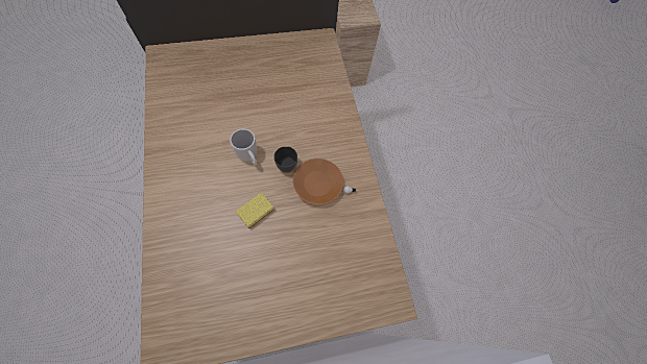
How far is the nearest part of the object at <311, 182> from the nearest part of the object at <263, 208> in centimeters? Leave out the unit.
8
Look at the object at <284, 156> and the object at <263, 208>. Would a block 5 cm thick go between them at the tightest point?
Yes.
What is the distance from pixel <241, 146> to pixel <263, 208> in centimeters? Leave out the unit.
24
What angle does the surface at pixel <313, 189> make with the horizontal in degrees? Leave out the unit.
2
